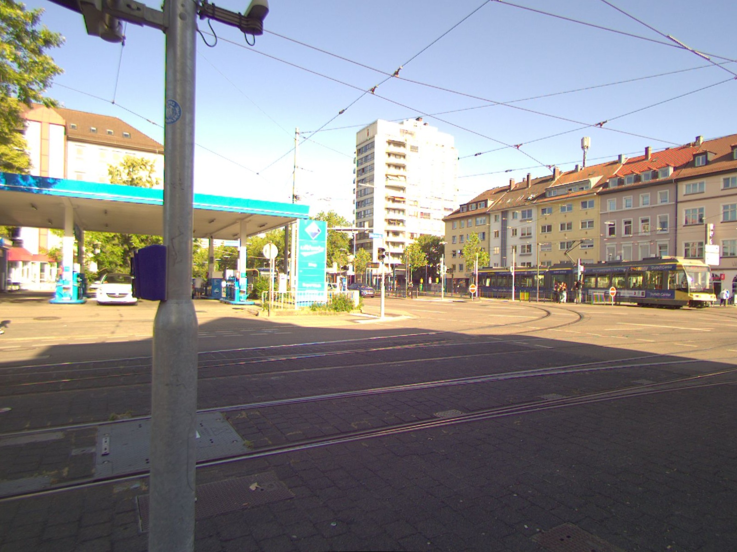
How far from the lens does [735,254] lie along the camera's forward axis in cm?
4903

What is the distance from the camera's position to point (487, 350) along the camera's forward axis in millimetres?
8739

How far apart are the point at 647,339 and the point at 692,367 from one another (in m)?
3.73

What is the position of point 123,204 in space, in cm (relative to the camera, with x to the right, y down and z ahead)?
(-1203, -337, 2238)

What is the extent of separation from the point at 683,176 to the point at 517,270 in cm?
2506

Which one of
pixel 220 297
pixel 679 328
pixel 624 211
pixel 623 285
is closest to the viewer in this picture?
pixel 679 328

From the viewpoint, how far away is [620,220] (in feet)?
198

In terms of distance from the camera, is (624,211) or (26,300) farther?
(624,211)

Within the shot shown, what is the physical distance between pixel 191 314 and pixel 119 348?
8.13m

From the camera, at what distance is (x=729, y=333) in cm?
1268

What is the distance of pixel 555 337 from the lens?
36.4ft

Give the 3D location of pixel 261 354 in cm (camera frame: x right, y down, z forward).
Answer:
(-193, 137, 818)

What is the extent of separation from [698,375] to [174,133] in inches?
312

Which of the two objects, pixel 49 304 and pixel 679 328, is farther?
pixel 49 304

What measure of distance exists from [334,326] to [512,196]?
70.4m

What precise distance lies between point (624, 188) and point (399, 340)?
2406 inches

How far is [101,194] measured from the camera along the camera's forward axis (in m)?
19.6

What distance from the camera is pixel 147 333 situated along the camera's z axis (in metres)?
12.1

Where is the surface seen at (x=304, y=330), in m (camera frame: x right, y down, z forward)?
(-1.77, 1.45, 12.54)

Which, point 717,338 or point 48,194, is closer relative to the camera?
point 717,338

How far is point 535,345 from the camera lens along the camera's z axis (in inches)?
384

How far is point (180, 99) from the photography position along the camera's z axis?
1.70 metres

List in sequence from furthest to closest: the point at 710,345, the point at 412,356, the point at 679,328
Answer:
1. the point at 679,328
2. the point at 710,345
3. the point at 412,356
